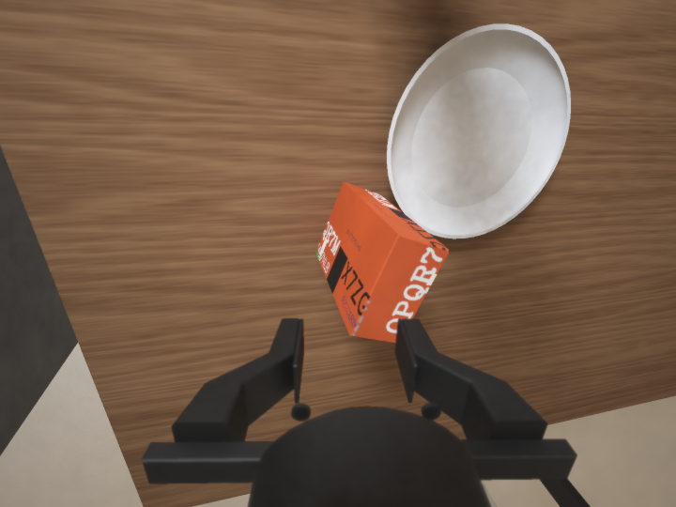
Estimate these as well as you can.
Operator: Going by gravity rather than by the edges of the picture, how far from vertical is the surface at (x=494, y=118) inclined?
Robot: 90°.
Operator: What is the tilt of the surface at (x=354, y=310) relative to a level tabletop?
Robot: 90°.
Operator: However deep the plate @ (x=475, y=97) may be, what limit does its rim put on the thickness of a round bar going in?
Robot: 18 centimeters.
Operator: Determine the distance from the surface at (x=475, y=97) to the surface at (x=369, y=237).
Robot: 18 centimeters.
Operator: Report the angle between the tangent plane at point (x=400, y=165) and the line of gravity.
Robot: 68°.
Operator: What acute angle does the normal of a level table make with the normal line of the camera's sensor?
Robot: 29°.
